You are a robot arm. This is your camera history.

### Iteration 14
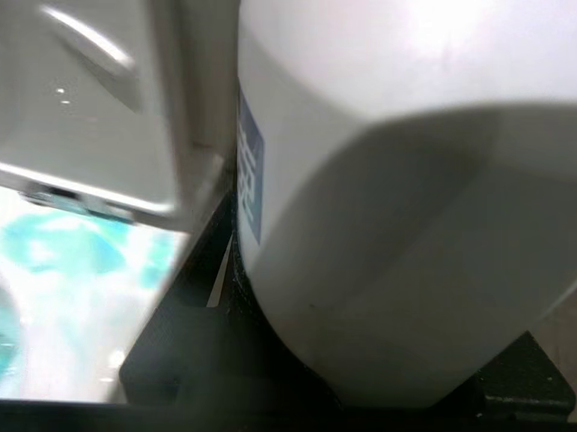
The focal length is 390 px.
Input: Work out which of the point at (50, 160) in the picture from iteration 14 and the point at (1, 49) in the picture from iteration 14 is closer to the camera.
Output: The point at (1, 49) in the picture from iteration 14, I think.
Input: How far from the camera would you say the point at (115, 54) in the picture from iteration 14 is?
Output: It's about 0.222 metres away.

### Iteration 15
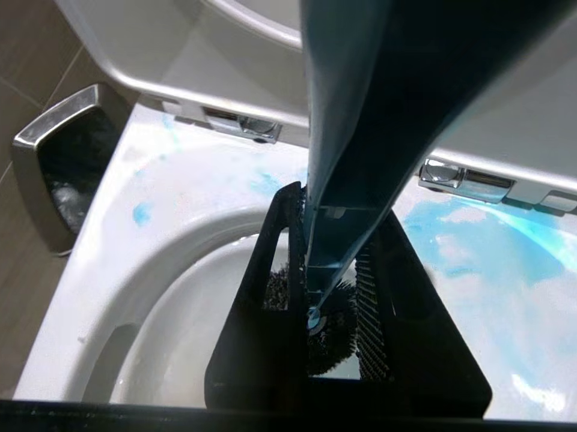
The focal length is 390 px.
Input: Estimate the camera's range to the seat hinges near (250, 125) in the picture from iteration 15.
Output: Around 0.321 metres.
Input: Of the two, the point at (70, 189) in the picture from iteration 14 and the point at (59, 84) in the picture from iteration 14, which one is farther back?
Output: The point at (70, 189) in the picture from iteration 14 is farther.
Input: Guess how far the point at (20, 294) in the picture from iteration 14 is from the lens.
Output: About 0.321 metres from the camera.
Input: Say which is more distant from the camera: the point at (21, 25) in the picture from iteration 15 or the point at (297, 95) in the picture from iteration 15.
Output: The point at (21, 25) in the picture from iteration 15, I'd say.
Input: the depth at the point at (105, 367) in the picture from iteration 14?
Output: Its depth is about 0.311 metres.
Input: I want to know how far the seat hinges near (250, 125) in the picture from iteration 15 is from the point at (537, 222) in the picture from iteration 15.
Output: About 0.225 metres apart.
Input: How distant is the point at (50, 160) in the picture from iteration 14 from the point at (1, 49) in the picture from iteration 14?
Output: It's about 0.094 metres.
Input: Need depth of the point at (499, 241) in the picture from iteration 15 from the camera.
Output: Looks like 0.264 metres.
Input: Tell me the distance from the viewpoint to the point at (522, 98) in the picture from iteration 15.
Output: It's roughly 0.210 metres from the lens.
